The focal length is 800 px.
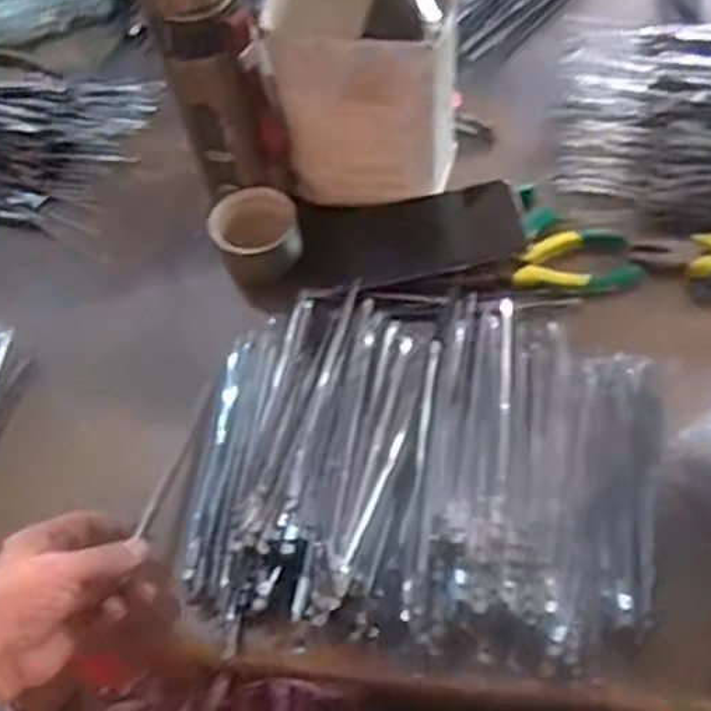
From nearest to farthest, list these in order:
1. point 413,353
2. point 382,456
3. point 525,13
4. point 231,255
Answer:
point 382,456 < point 413,353 < point 231,255 < point 525,13

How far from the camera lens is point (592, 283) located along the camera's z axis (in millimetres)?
612

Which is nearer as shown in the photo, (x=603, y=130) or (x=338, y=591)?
(x=338, y=591)

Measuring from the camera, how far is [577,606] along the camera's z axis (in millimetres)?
453

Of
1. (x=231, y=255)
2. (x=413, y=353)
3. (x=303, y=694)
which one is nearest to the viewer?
(x=413, y=353)

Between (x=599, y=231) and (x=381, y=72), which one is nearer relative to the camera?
(x=381, y=72)

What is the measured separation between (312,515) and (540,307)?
9.25 inches

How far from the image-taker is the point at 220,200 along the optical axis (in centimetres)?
63.5

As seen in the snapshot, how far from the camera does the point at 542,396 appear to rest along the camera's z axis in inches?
21.08

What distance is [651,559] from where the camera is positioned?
47.7cm

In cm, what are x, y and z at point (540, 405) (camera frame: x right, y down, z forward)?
(12.5, 3.4, 53.1)

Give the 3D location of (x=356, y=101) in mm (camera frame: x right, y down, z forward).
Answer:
(2, -173, 578)

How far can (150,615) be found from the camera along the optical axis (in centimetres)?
52.1

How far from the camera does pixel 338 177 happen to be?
0.64 metres

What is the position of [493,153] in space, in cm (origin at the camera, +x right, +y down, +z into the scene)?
(11.9, -17.0, 70.0)

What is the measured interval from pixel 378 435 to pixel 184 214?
0.803 feet

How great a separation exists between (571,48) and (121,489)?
540 mm

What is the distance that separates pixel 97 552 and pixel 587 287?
0.39 metres

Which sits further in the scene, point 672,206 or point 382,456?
point 672,206

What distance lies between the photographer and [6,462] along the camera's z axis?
59.7 centimetres

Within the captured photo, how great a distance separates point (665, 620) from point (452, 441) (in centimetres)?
17.0

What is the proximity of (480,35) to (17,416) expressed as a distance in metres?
0.52

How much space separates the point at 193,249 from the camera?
2.153ft
